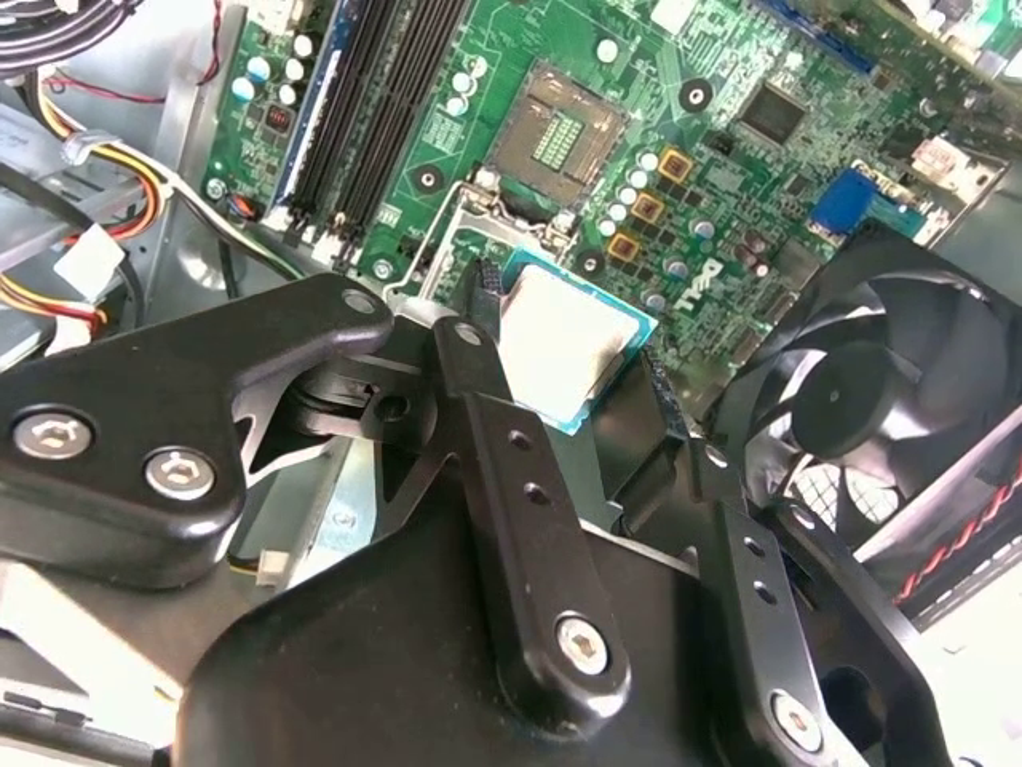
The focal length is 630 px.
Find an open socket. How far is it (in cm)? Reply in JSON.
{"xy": [554, 143], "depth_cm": 24.2}
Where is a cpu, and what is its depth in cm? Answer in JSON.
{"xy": [562, 342], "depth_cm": 14.8}
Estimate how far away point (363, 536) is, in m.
0.17
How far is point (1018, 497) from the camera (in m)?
0.14
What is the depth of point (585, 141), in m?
0.24
